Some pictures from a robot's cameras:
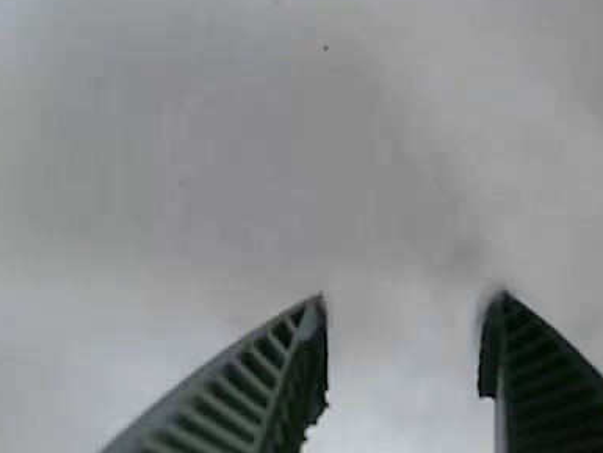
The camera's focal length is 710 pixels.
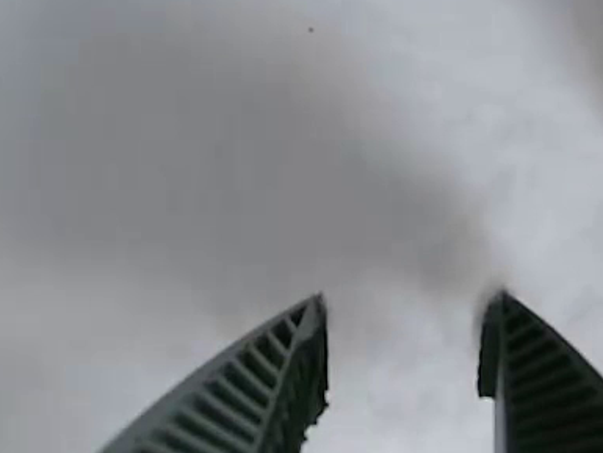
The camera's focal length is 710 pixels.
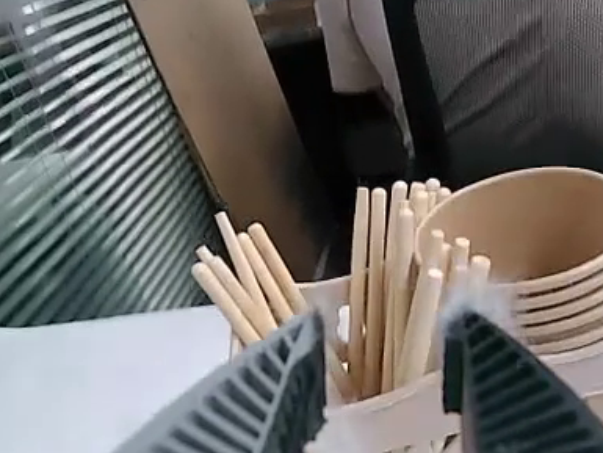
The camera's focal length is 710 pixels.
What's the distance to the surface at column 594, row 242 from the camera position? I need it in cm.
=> approximately 24.7 cm
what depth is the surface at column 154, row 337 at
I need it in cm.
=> approximately 53.1 cm
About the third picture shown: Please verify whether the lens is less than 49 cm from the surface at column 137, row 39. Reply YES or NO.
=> NO
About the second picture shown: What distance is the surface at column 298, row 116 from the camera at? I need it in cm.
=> approximately 14.4 cm
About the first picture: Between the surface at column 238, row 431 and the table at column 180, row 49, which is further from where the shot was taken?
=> the table at column 180, row 49
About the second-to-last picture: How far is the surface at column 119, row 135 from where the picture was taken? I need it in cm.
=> approximately 14.7 cm
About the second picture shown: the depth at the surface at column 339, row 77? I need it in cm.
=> approximately 14.2 cm
